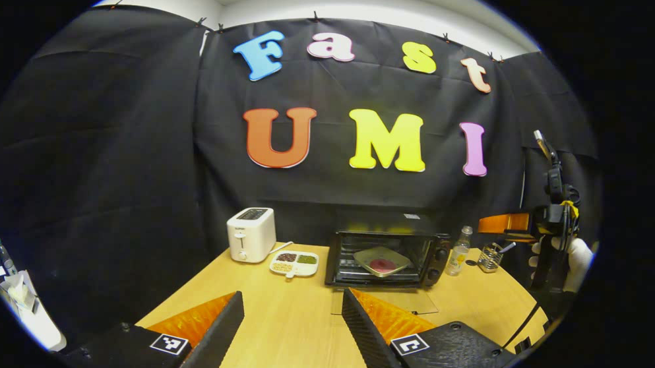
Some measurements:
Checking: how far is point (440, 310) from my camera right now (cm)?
38.2 cm
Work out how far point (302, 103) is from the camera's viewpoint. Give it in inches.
32.9 in
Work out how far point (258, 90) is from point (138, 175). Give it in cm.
63.8 cm
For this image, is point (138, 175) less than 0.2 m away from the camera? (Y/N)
N
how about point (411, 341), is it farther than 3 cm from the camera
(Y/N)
Y
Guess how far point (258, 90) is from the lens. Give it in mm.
824 mm
